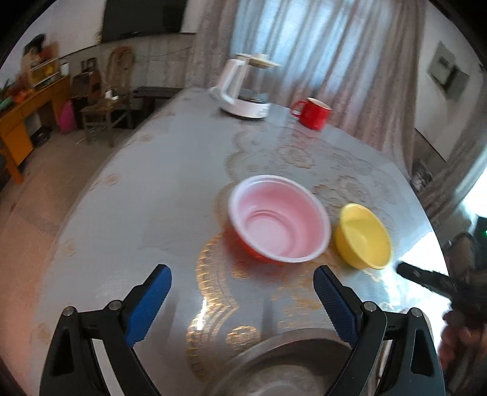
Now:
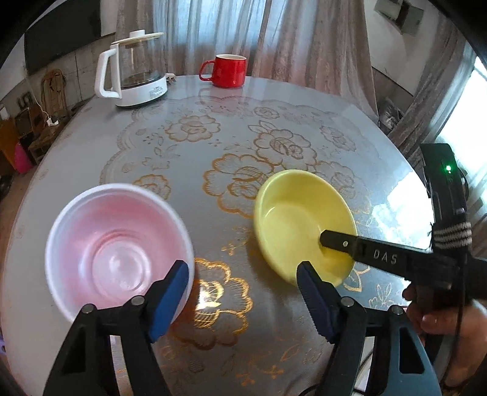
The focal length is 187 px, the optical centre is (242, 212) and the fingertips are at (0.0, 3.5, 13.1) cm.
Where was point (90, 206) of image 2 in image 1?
[260, 186]
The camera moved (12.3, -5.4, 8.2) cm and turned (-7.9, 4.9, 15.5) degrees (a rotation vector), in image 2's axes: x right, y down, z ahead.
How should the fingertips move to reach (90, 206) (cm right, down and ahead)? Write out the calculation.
Same point in image 1: (260, 186)
Lens distortion: too large to triangulate
Estimated depth ≈ 12.4 cm
Right of the camera ≈ -13.3 cm
Down from the camera ≈ -0.5 cm
From the fingertips = (right, down, depth) - fingertips = (-13.3, -0.5, 12.4) - (0.0, 3.5, 13.1) = (-13.3, -4.0, -0.7) cm
Is that point where the fingertips would close? no
